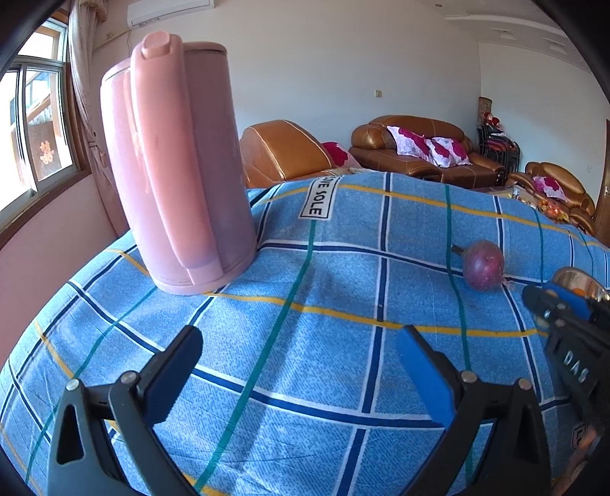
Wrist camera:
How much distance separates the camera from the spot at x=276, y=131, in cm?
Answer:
109.5
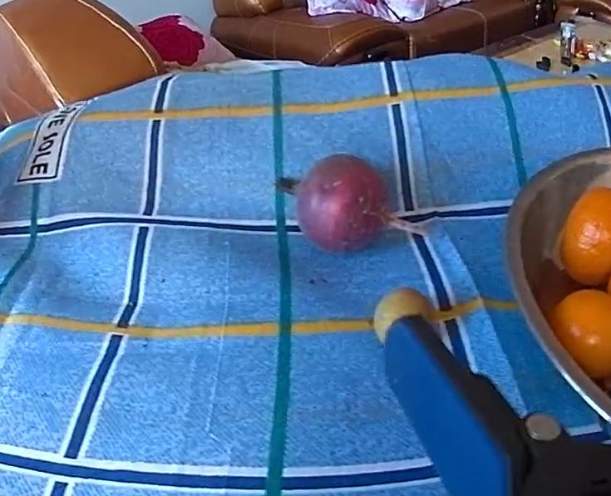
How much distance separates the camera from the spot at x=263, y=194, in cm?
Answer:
30.5
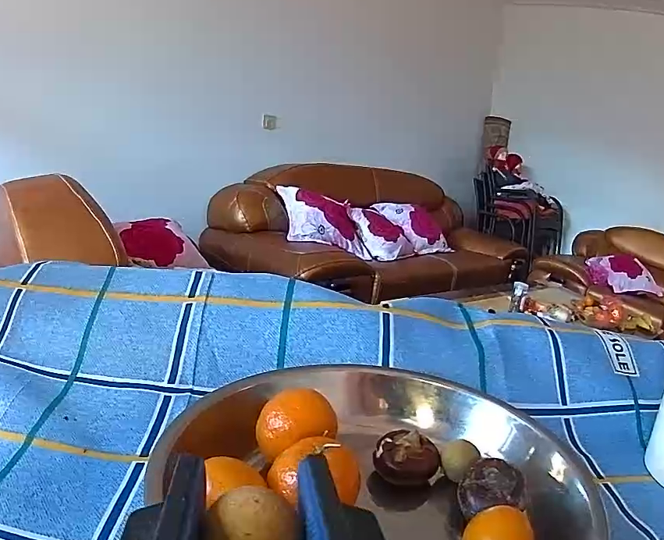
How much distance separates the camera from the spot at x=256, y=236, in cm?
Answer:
245.1
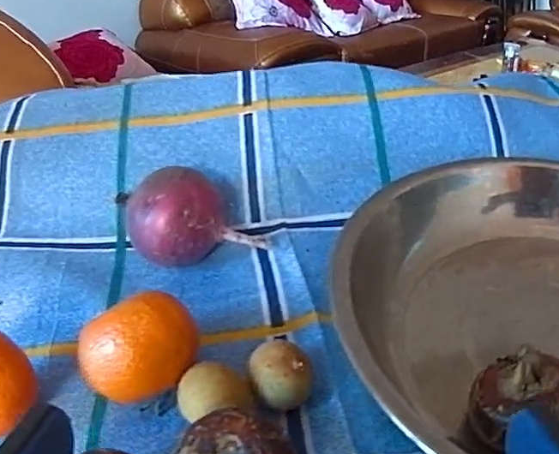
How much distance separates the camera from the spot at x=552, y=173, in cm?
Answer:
28.2
